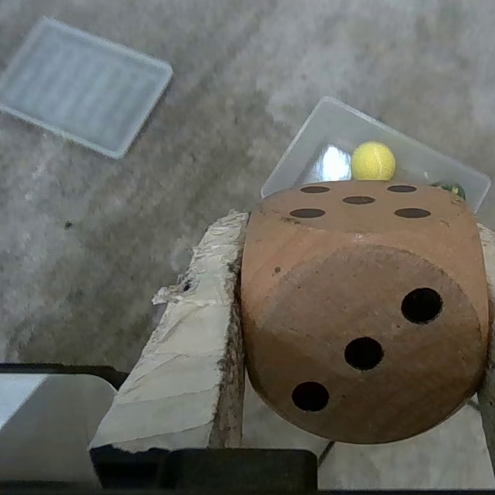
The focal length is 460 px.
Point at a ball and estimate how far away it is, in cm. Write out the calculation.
Pixel: (372, 155)
Edge pixels: (351, 160), (394, 160)
Span in pixels = 394 - 351 = 43 px
Real span ≈ 6.2 cm
Depth = focal length × real span / span in pixels = 460 × 6.2 / 43 = 66.3 cm
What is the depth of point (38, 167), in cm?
73.6
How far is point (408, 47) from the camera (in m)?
0.75
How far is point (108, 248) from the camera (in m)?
0.69
